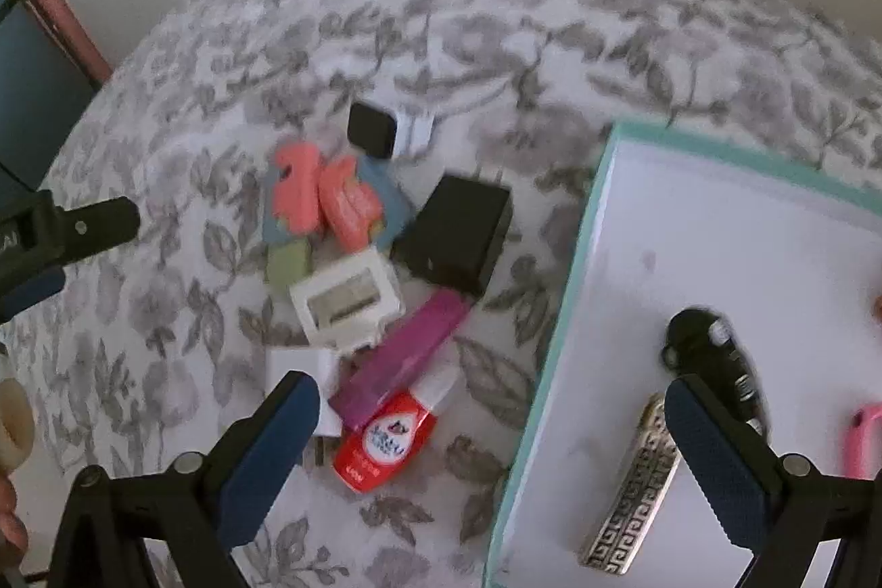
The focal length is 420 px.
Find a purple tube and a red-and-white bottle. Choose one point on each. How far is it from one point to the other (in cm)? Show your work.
Purple tube: at (405, 358), depth: about 18.3 cm
Red-and-white bottle: at (391, 431), depth: about 16.6 cm
Difference across the image: about 3.0 cm
Depth difference = 18.3 - 16.6 = 1.7 cm
Total distance = sqrt(difference across the image^2 + depth difference^2) = sqrt(3.0^2 + 1.7^2) = 3.4 cm
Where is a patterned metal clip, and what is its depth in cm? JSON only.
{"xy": [635, 492], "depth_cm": 14.2}
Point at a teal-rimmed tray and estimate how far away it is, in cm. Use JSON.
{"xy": [581, 264], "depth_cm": 17.8}
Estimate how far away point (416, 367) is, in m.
0.183
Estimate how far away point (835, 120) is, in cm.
21.8
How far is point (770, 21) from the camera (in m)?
0.274
